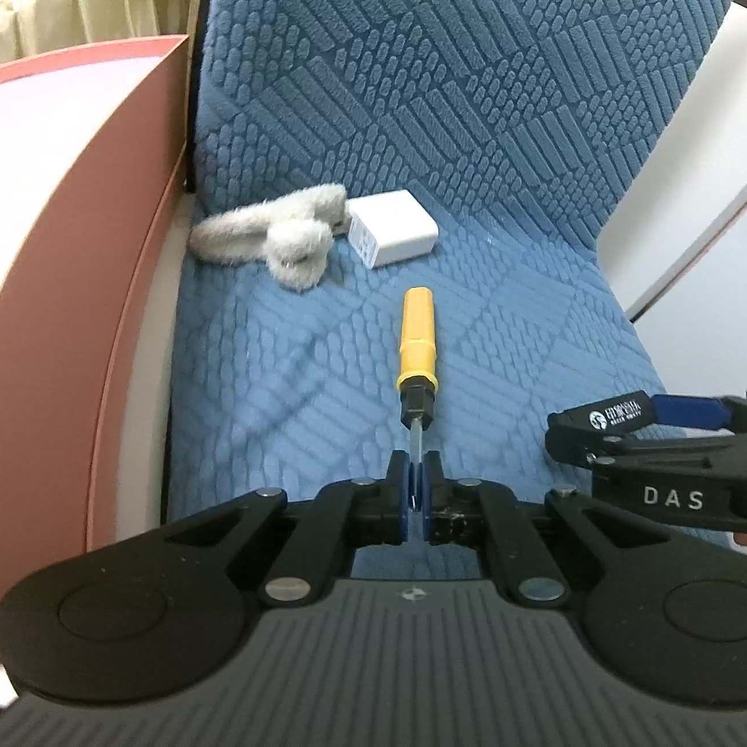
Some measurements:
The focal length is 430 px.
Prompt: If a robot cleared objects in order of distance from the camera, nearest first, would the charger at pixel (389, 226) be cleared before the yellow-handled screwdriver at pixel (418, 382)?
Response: No

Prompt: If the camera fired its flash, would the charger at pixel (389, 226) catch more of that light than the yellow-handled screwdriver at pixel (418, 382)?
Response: No

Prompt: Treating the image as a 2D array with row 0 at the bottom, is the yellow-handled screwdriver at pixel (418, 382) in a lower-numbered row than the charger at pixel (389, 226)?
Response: Yes

